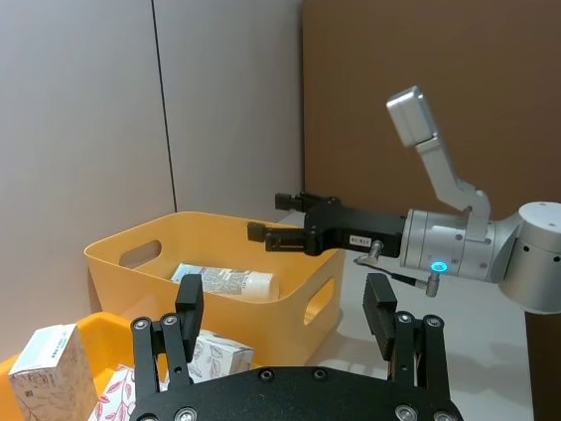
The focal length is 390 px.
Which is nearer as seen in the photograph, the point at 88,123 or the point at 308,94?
the point at 88,123

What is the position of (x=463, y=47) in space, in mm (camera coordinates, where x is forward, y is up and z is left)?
(737, 307, -343)

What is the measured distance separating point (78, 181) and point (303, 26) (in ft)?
2.13

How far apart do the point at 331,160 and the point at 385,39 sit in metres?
0.29

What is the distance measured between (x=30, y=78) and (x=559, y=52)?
0.79 metres

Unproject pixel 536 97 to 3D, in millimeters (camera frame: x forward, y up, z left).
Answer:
(698, 200, -454)

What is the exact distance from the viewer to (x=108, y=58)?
48.7cm

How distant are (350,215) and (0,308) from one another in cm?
38.3

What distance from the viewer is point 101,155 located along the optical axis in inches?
19.57

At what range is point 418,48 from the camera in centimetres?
77.9

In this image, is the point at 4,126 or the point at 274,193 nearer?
the point at 4,126

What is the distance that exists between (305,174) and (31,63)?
2.259 feet

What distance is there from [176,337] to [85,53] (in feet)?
1.42

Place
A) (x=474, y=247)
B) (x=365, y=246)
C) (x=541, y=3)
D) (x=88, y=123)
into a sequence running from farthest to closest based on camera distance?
(x=541, y=3), (x=88, y=123), (x=365, y=246), (x=474, y=247)

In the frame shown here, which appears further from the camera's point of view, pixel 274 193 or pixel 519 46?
pixel 274 193

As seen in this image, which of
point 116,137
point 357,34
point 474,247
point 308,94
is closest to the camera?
point 474,247

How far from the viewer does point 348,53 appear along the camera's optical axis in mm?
857

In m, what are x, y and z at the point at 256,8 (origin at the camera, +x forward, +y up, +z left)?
(0.755, 0.392, 0.046)

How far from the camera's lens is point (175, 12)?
577 mm

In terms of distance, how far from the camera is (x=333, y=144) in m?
0.94

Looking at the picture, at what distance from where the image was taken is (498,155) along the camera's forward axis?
2.476ft

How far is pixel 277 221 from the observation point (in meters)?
0.94

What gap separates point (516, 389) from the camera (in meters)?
0.41
